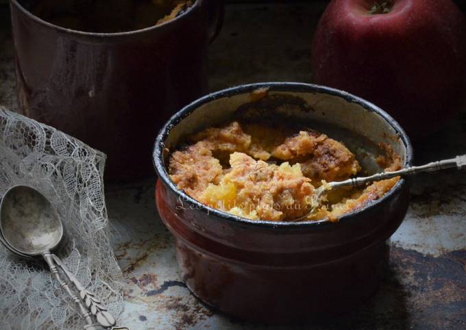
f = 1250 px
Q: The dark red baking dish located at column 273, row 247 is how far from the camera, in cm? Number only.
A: 51.8
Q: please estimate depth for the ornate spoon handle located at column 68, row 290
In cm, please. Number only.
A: 54.9
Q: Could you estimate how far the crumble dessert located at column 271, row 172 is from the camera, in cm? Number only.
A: 54.5
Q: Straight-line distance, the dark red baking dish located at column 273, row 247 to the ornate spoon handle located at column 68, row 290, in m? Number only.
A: 0.096
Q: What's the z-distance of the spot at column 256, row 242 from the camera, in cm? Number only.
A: 51.8
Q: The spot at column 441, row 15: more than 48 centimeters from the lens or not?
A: Yes
